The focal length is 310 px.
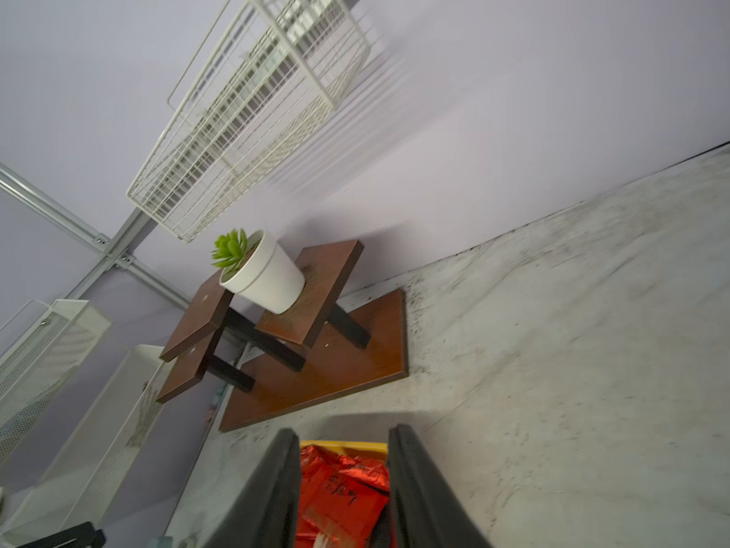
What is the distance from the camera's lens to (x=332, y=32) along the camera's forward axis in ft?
0.981

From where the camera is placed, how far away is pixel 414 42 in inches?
13.11

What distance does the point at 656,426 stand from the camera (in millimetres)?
269

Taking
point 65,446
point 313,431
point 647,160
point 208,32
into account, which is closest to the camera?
point 208,32

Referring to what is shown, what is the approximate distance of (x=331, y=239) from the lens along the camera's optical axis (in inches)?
21.49

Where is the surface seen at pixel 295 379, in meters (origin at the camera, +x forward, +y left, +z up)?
(0.579, 0.134, -0.186)

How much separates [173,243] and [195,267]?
0.074 m

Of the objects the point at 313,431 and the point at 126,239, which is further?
the point at 126,239

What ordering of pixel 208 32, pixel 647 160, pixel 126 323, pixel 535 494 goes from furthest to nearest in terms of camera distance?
pixel 126 323 → pixel 647 160 → pixel 208 32 → pixel 535 494

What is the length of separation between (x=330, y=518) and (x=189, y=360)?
0.407 meters

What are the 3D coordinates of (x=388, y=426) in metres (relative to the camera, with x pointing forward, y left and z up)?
(0.418, -0.029, -0.189)

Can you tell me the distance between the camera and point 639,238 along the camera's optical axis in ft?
1.191

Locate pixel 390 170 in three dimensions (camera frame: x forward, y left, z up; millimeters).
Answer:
(439, -34, 138)

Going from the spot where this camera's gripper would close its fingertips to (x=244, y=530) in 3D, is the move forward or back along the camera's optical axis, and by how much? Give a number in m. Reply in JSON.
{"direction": "back", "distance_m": 0.038}

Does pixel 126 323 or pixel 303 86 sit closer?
pixel 303 86

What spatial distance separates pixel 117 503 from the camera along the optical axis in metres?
0.606

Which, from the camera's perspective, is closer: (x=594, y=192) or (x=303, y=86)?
(x=303, y=86)

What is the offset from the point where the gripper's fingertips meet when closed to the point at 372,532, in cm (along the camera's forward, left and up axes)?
(19.5, -1.3, -17.4)

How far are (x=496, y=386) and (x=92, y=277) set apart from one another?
0.827 metres

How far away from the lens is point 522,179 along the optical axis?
0.424m

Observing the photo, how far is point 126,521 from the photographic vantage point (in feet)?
1.996

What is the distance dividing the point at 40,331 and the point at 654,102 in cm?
100.2

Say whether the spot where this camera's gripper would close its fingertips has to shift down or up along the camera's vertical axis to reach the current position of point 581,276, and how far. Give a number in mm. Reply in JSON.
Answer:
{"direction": "up", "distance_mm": 46}

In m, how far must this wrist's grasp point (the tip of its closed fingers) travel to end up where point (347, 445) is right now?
0.296

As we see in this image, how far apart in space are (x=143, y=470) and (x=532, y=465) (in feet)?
2.541

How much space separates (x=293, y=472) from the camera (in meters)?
0.089

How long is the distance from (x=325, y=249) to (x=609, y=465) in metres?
0.372
